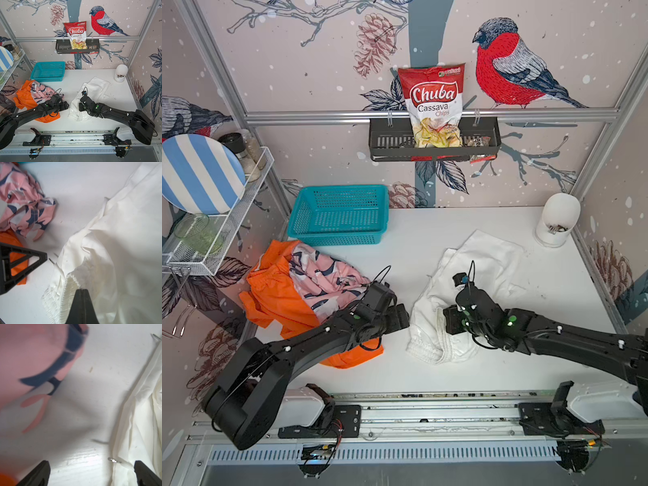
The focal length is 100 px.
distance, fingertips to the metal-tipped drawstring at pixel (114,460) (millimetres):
49
